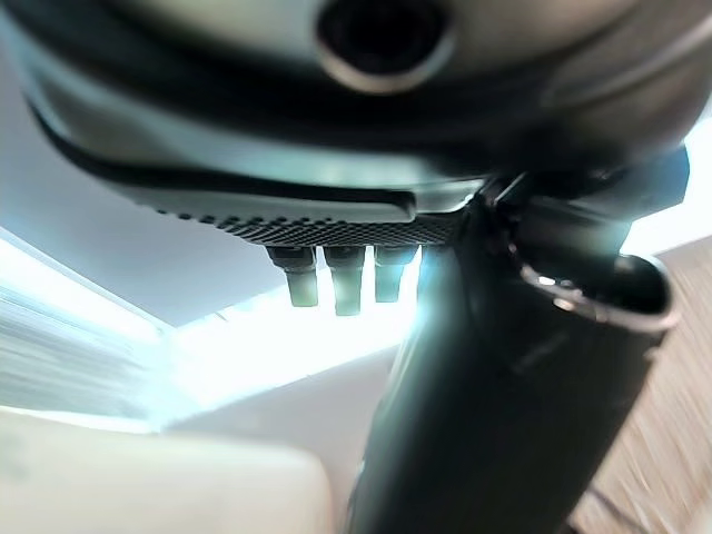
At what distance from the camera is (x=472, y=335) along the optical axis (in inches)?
2.88

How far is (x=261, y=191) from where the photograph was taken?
67 mm

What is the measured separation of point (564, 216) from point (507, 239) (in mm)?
11

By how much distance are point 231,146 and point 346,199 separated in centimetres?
2.3

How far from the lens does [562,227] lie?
66 mm

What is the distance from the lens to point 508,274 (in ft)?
0.22

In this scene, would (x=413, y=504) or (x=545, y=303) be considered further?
(x=413, y=504)

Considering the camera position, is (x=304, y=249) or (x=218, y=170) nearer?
(x=218, y=170)

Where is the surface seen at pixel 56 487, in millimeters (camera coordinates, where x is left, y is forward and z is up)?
(230, 240, -151)

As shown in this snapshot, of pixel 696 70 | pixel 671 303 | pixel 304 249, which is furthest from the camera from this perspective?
pixel 304 249

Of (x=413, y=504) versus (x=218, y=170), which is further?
(x=413, y=504)

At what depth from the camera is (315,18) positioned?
43 mm

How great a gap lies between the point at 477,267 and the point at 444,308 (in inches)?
0.50

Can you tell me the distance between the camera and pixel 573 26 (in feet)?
0.15

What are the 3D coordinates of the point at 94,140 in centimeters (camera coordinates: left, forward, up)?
(4.8, 5.8, 2.4)

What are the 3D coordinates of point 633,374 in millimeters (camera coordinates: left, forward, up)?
(-52, 66, -19)

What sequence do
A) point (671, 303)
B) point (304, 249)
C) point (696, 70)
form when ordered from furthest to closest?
point (304, 249) > point (671, 303) > point (696, 70)

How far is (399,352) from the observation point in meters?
0.10

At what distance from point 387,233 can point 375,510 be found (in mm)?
80

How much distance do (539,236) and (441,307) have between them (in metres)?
0.03

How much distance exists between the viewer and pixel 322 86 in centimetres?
5.1

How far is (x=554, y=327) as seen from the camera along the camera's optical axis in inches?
2.62
